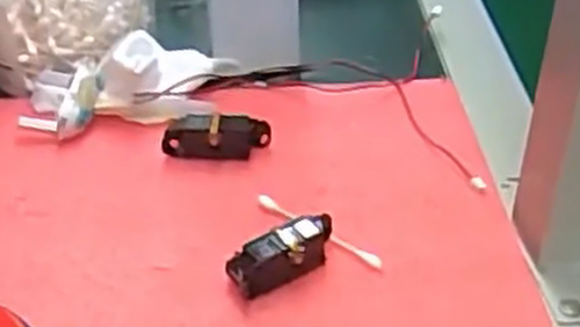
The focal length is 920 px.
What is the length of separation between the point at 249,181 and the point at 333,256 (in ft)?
0.224

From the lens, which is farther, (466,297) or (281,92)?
(281,92)

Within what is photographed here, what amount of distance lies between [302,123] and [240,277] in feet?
0.447

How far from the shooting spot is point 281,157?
491 millimetres

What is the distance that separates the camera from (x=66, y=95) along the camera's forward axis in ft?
1.655

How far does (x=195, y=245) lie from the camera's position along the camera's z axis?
0.434 metres

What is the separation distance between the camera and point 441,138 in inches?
19.48

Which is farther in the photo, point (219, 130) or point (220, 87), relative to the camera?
point (220, 87)

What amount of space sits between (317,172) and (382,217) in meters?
0.044

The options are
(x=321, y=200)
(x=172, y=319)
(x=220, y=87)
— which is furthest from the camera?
(x=220, y=87)

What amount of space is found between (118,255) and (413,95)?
0.201 meters

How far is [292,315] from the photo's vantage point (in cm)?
40.0

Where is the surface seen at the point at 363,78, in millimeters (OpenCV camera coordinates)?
(43, -51, 549)

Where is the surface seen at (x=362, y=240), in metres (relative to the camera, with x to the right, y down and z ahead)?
(0.034, 0.036, 0.439)

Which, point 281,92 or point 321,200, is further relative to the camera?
point 281,92

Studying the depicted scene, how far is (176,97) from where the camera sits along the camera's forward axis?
20.21 inches

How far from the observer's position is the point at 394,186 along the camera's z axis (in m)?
0.468

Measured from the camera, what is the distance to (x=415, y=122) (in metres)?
0.514

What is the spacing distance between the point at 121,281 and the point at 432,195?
6.22 inches

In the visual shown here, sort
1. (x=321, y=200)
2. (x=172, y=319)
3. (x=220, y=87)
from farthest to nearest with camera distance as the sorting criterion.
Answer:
(x=220, y=87)
(x=321, y=200)
(x=172, y=319)

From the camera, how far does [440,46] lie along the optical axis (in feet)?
1.933

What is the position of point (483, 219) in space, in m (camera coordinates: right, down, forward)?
(0.091, 0.027, 0.447)

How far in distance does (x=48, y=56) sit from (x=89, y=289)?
0.585 feet
